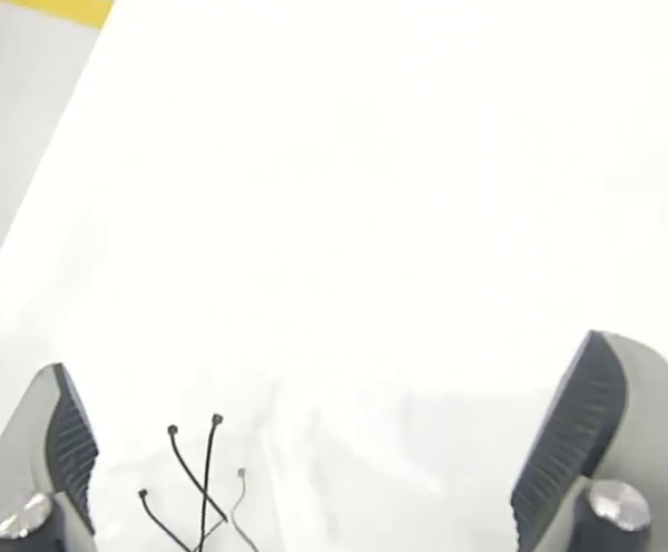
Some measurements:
**Question:** What distance is the worktop at [447, 114] from the camera at?
**Answer:** 28.4 cm

**Question:** What distance is pixel [118, 521] from the camera at?
**Answer:** 28.8 cm

**Question:** What distance is pixel [464, 513] from the camera at?
**Answer:** 22.0 cm

**Question:** What distance is pixel [382, 316] from the camera at?
**Answer:** 26.3 cm

